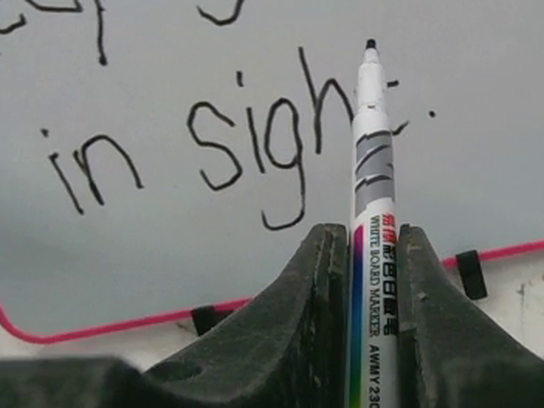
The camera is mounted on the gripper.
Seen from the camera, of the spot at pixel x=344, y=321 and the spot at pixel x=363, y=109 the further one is the spot at pixel x=363, y=109.
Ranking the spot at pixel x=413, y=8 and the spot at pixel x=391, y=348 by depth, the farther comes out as the spot at pixel x=413, y=8.
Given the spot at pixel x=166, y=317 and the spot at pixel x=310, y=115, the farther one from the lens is the spot at pixel x=166, y=317.
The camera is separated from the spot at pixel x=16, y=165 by 40.1 cm.
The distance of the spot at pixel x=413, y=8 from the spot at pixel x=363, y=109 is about 18.4 cm.
